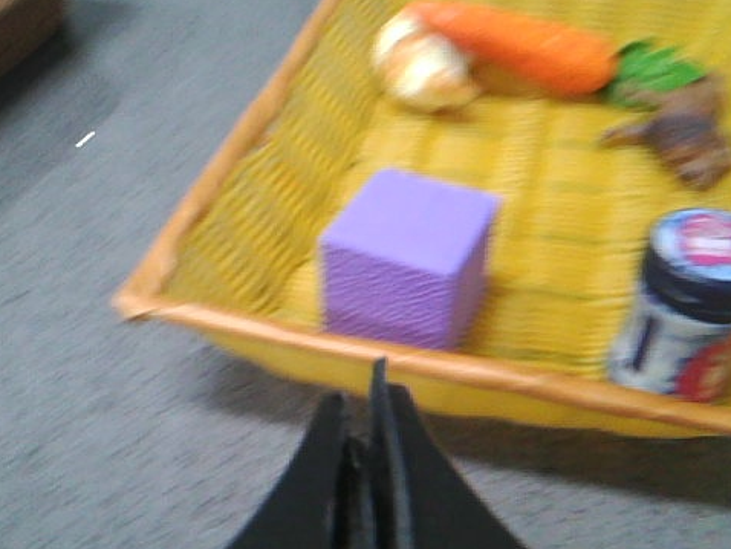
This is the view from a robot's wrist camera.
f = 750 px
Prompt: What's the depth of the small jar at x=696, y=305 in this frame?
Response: Close to 27.5 cm.

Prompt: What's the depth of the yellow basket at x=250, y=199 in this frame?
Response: Close to 37.2 cm.

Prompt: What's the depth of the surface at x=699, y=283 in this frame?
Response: Close to 27.1 cm.

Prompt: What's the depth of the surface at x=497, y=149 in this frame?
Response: Close to 47.7 cm.

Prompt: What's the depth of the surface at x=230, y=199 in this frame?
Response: Close to 35.8 cm.

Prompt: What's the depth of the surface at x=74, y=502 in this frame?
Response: Close to 30.1 cm.

